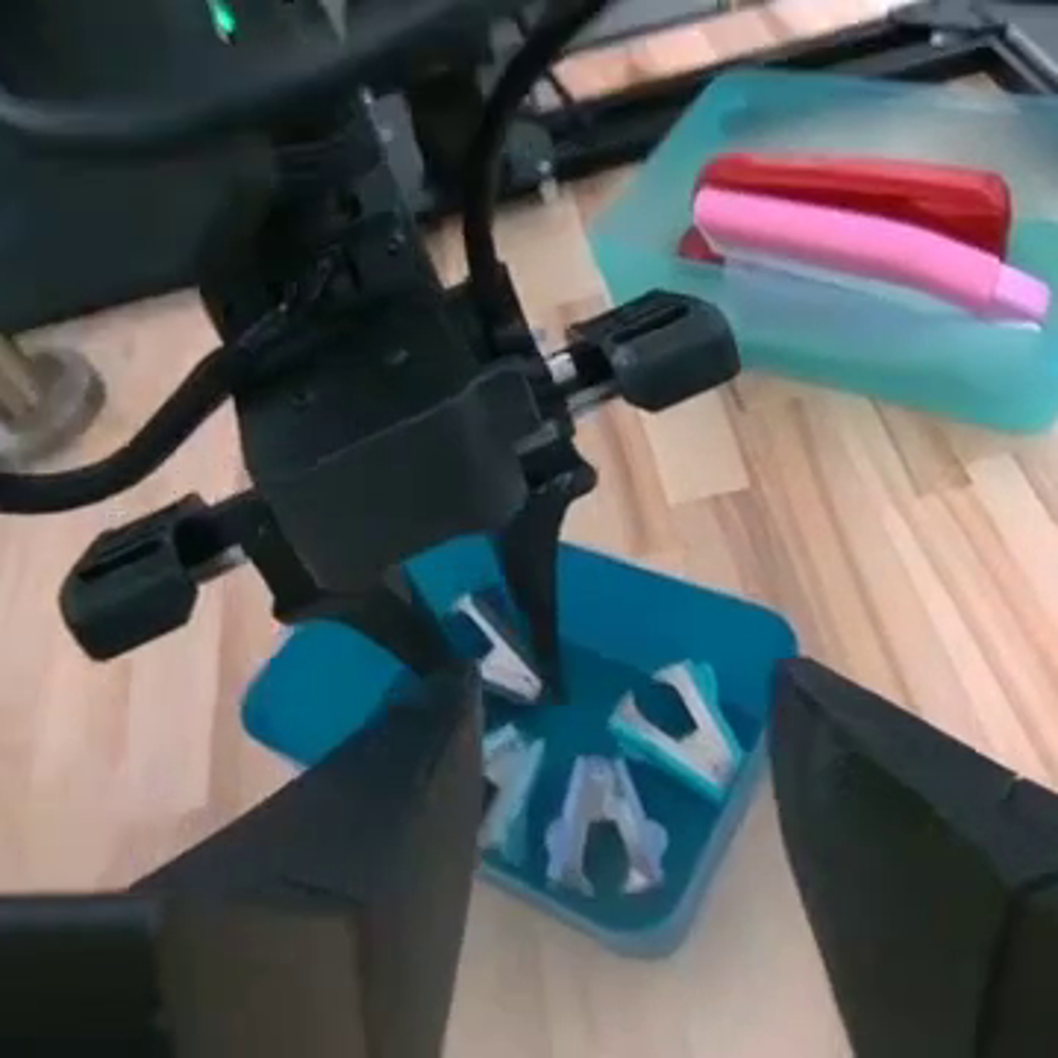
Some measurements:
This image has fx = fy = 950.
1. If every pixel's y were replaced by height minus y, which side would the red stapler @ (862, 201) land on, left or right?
right
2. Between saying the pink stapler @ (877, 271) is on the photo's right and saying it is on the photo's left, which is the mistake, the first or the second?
the second
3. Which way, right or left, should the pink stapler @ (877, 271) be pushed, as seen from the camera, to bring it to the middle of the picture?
left
